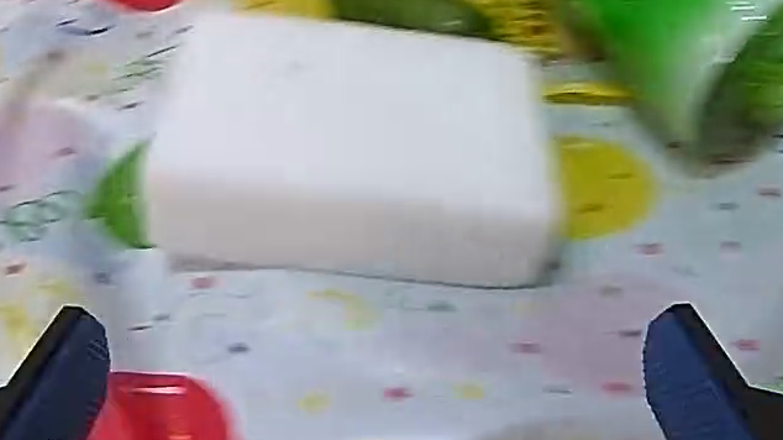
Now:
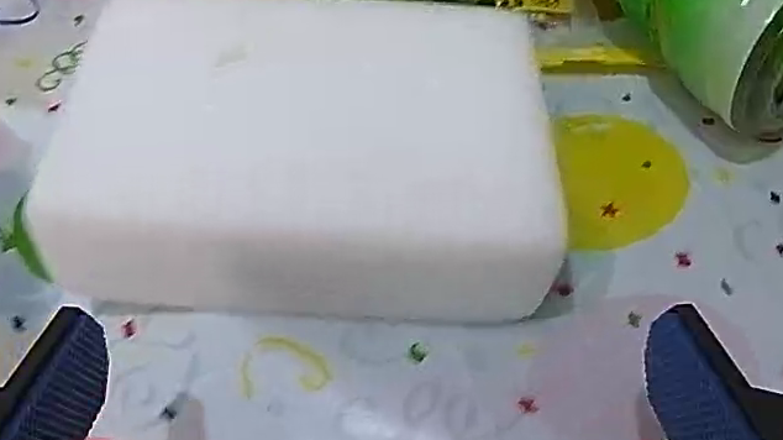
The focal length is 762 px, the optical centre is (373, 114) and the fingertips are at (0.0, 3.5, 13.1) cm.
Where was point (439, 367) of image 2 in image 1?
[456, 317]
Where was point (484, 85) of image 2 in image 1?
[496, 104]
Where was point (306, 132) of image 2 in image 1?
[362, 128]
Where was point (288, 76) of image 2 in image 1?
[346, 85]
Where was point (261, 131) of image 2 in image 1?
[326, 126]
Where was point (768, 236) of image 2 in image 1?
[721, 235]
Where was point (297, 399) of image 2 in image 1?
[344, 339]
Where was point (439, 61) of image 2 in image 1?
[460, 82]
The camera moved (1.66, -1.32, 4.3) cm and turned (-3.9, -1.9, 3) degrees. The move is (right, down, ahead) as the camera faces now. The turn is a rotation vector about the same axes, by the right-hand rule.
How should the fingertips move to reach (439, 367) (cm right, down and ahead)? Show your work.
In image 1: (456, 317)
Lens distortion: small
Corrected for the turn = (456, 317) rotated by (3.9, 1.9, -3) degrees = (489, 258)
Parallax in y = 258 - 367 = -109 px
Pixels from centre = 258 - 114 = 144 px
Depth = (focal length × move down - pixels from centre × move ahead) / parallax = (762 × (-1.32) - 144 × 4.3) / (-109) = (-1005.84 - 619.2) / (-109) = -1625.04 / (-109) = 14.9 cm
Right of the camera ≈ 1.3 cm
Down from the camera ≈ 5.2 cm
Offset = (right, down, depth) - fingertips = (1.3, 5.2, 14.9) - (0.0, 3.5, 13.1) = (1.3, 1.7, 1.8) cm
Would the fingertips close on that exact spot? no
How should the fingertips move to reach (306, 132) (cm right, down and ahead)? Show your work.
In image 1: (362, 128)
Lens distortion: small
Corrected for the turn = (362, 128) rotated by (3.9, 1.9, -3) degrees = (387, 76)
Parallax in x = 387 - 306 = 81 px
Pixels from centre = 387 - 373 = 14 px
Depth = (focal length × move right - pixels from centre × move ahead) / parallax = (762 × 1.66 - 14 × 4.3) / 81 = (1264.92 - 60.2) / 81 = 1204.72 / 81 = 14.9 cm
Right of the camera = (x - centre x) × depth / focal length = (306 - 373) × 14.9 / 762 = -1.3 cm
Down from the camera = (y - centre y) × depth / focal length = (132 - 114) × 14.9 / 762 = 0.4 cm
Offset = (right, down, depth) - fingertips = (-1.3, 0.4, 14.9) - (0.0, 3.5, 13.1) = (-1.3, -3.1, 1.8) cm
Would the fingertips close on that exact spot? no
